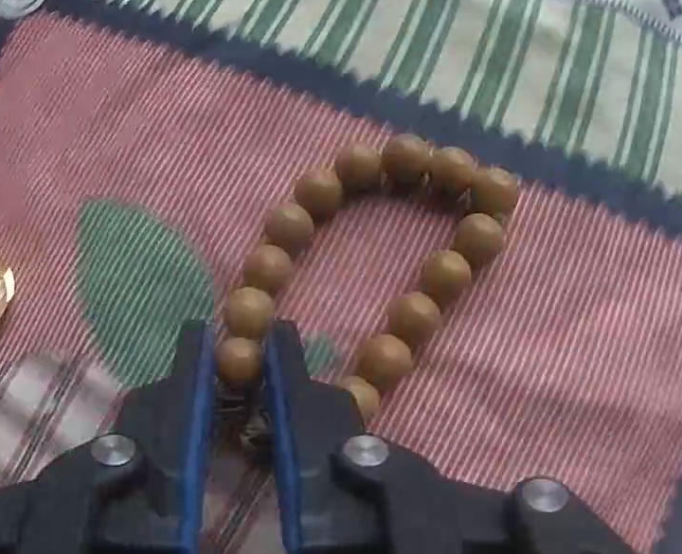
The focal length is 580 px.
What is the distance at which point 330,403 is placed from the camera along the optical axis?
0.103 metres

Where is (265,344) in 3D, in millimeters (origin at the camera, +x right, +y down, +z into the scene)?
(-15, 14, 121)

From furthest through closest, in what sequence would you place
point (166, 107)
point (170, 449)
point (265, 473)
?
point (166, 107) > point (265, 473) > point (170, 449)

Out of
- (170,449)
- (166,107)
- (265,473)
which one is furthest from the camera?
(166,107)

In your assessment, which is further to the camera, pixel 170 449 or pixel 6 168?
pixel 6 168

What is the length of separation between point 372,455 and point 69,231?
0.354 feet

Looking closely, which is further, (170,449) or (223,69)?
(223,69)

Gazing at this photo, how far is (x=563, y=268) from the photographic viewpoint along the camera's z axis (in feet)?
0.432

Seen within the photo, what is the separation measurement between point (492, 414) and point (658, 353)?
0.043m

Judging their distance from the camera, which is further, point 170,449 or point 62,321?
point 62,321

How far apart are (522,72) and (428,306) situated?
0.068m

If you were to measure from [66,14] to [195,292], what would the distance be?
0.106 metres

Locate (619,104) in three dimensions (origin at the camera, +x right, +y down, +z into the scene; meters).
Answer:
(0.075, -0.041, 0.137)

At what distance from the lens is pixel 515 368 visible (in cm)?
12.8

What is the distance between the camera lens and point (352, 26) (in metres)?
0.150

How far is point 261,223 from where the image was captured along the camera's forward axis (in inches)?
5.53

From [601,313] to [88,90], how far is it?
153 mm

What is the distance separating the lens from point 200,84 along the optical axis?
0.151m

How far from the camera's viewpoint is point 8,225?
0.149 m

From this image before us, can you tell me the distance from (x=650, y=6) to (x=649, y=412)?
0.110 meters

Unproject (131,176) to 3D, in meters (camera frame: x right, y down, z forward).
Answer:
(-0.056, -0.026, 0.148)

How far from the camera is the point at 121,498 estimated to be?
74mm

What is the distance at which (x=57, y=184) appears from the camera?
0.150 metres
